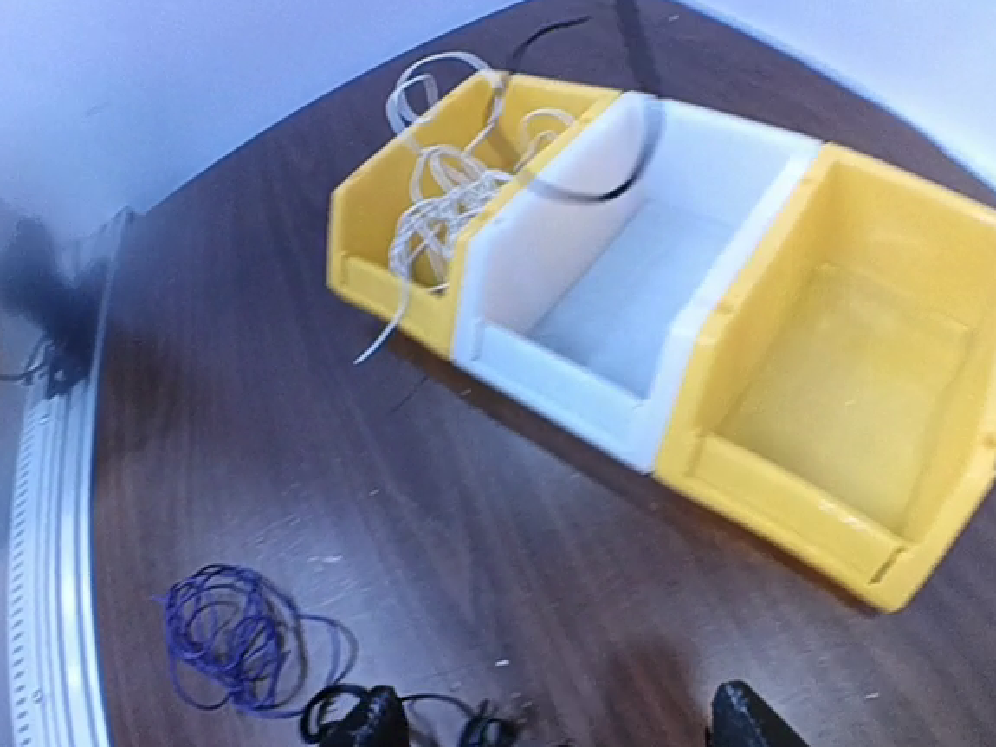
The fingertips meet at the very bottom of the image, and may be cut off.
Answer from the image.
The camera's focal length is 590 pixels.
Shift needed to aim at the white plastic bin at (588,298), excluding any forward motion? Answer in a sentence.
For a straight-on approach to the white plastic bin at (588,298), shift the end effector 2.0 centimeters to the right and 0.7 centimeters up.
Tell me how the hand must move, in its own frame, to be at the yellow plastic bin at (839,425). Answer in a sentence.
The fingertips will meet the yellow plastic bin at (839,425) after a gripper-frame move of 13.8 centimeters to the right, 2.8 centimeters down and 17.4 centimeters forward.
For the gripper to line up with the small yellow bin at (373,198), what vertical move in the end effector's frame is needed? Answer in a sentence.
Seen from the wrist camera, the small yellow bin at (373,198) sits off the gripper axis vertically, at 6.7 centimeters up.
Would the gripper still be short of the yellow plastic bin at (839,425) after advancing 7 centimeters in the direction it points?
Yes
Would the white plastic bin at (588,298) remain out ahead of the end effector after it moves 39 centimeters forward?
No
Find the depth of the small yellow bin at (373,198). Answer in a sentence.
The distance between the lens and the small yellow bin at (373,198) is 34.4 centimeters.
